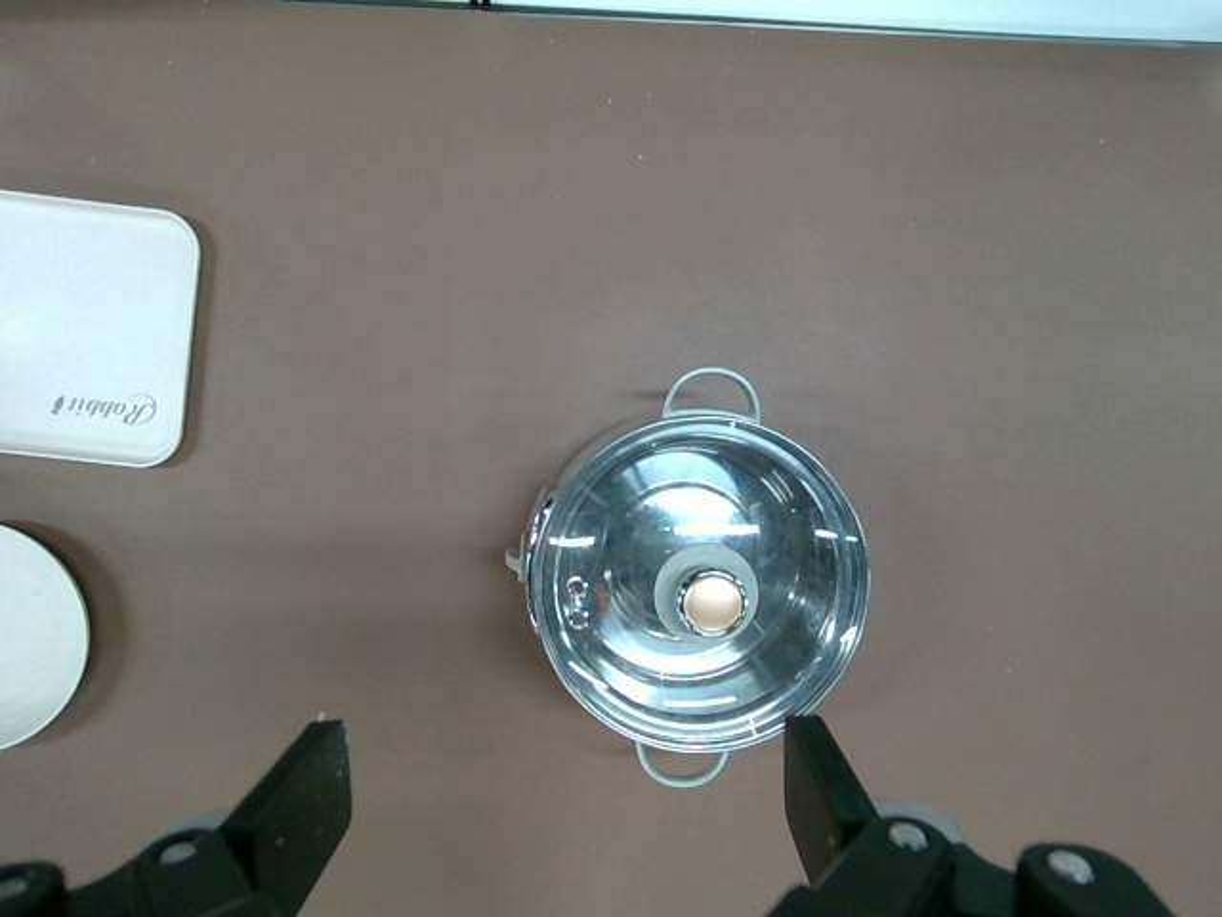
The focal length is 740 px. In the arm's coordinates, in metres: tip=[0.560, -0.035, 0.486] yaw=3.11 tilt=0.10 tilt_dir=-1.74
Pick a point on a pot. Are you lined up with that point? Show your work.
Pot: at (690, 562)
Spot straight below the gripper: (590, 527)
Offset right in the image ≈ 0.067 m
Offset up in the image ≈ -0.015 m
Image right, in the arm's axes = (cos(yaw), sin(yaw)) = (cos(3.11), sin(3.11)) = (-1.000, 0.032)
Image up, in the arm's axes = (-sin(yaw), cos(yaw)) = (-0.032, -1.000)
Move = offset right * image right + offset up * image up = 0.067 * (-1.000, 0.032) + (-0.015) * (-0.032, -1.000) = (-0.067, 0.017) m
Target = tip + move = (0.560, -0.035) + (-0.067, 0.017) = (0.493, -0.018) m
Length of the move = sqrt((-0.067)^2 + 0.017^2) = 0.069 m
Lined up (within 0.02 m)? 0.069 >= 0.02, so no
